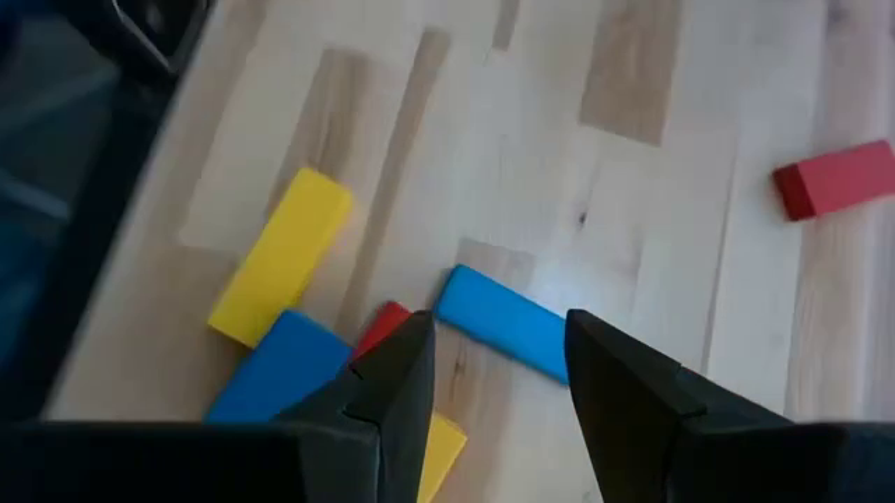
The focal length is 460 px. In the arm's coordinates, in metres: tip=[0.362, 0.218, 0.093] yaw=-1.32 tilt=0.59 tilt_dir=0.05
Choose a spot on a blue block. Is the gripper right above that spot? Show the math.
Blue block: at (480, 306)
Where the gripper would land: (449, 343)
Gap right in the image: about 0.011 m
Gap up in the image: about 0.015 m
Image right, in the arm's axes = (cos(yaw), sin(yaw)) = (cos(-1.32), sin(-1.32)) = (0.248, -0.969)
Image up, in the arm's axes = (-sin(yaw), cos(yaw)) = (0.969, 0.248)
Move = gap right * image right + gap up * image up = 0.011 * (0.248, -0.969) + 0.015 * (0.969, 0.248) = (0.017, -0.007) m
Target = tip + move = (0.362, 0.218) + (0.017, -0.007) = (0.379, 0.211) m
Length of the move = sqrt(0.017^2 + (-0.007)^2) = 0.018 m
Lined up (within 0.02 m)? 0.018 < 0.02, so yes
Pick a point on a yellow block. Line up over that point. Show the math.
Yellow block: at (271, 278)
Where the gripper would land: (449, 343)
Gap right in the image: about -0.074 m
Gap up in the image: about 0.024 m
Image right, in the arm's axes = (cos(yaw), sin(yaw)) = (cos(-1.32), sin(-1.32)) = (0.248, -0.969)
Image up, in the arm's axes = (-sin(yaw), cos(yaw)) = (0.969, 0.248)
Move = gap right * image right + gap up * image up = -0.074 * (0.248, -0.969) + 0.024 * (0.969, 0.248) = (0.005, 0.078) m
Target = tip + move = (0.362, 0.218) + (0.005, 0.078) = (0.367, 0.296) m
Length of the move = sqrt(0.005^2 + 0.078^2) = 0.078 m
Lined up before the move (within 0.02 m)? 0.078 >= 0.02, so no
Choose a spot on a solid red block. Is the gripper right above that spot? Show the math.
Solid red block: at (841, 179)
Where the gripper would land: (449, 343)
Gap right in the image: about 0.202 m
Gap up in the image: about 0.082 m
Image right, in the arm's axes = (cos(yaw), sin(yaw)) = (cos(-1.32), sin(-1.32)) = (0.248, -0.969)
Image up, in the arm's axes = (-sin(yaw), cos(yaw)) = (0.969, 0.248)
Move = gap right * image right + gap up * image up = 0.202 * (0.248, -0.969) + 0.082 * (0.969, 0.248) = (0.130, -0.175) m
Target = tip + move = (0.362, 0.218) + (0.130, -0.175) = (0.492, 0.043) m
Length of the move = sqrt(0.130^2 + (-0.175)^2) = 0.218 m
Lined up (within 0.02 m)? 0.218 >= 0.02, so no
